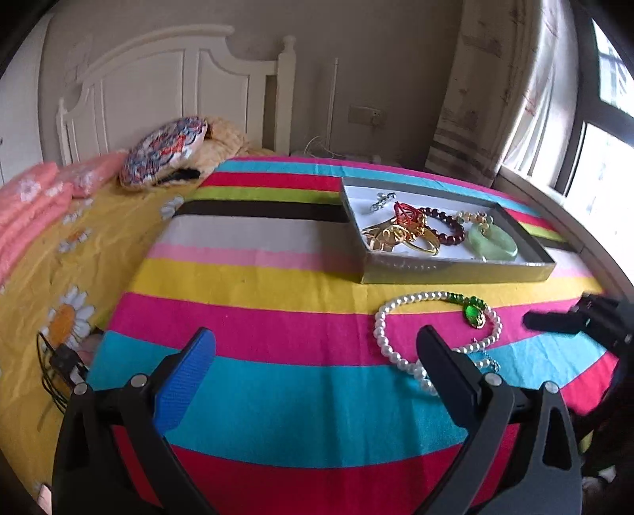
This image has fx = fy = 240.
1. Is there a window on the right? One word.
Yes
2. Give me the depth of the green pendant at (474, 312). (Unit: cm) Round it.
approximately 18 cm
3. What is the distance between the camera and the striped cloth at (277, 324)? (Unit: cm) Round it.
approximately 17 cm
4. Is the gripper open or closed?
The gripper is open.
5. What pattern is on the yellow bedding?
Daisy-like flowers
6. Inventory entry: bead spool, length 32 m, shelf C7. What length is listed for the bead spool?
The listed length is 32 m.
